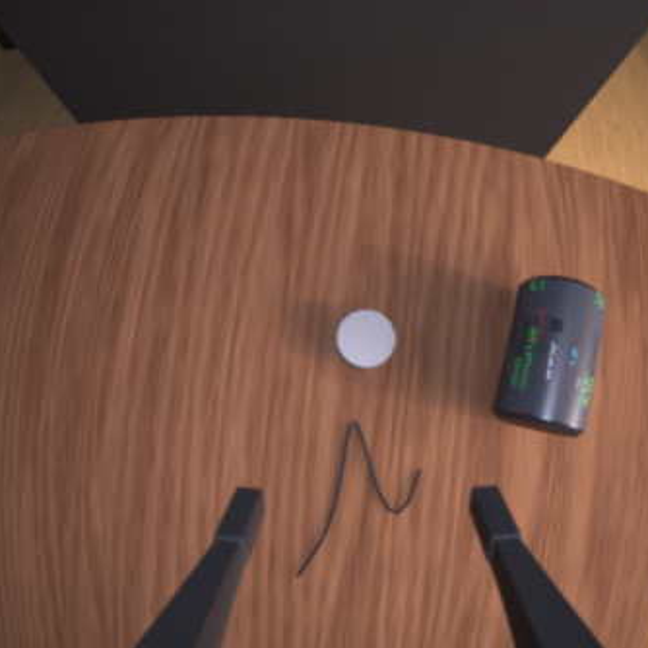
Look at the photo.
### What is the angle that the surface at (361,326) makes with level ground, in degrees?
0

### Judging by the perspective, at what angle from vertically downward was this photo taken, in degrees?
12

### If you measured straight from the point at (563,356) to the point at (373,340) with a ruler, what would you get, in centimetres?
13.9

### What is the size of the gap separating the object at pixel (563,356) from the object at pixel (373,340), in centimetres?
8.4

